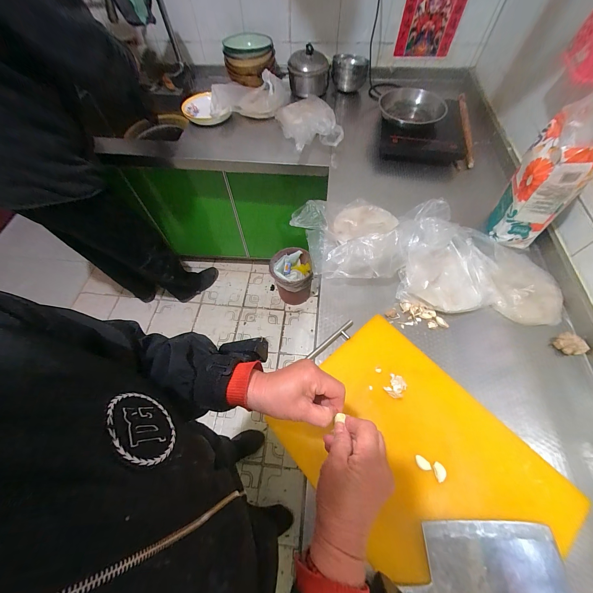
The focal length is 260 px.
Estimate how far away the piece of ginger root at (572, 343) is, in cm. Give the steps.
Edges: (557, 335), (584, 354)
Real span ~ 7.3 cm
Span in pixels = sqrt((584 - 557)**2 + (354 - 335)**2) = 33 px
Distance = focal length * real span / span in pixels = 260 * 7.3 / 33 = 57.5 cm
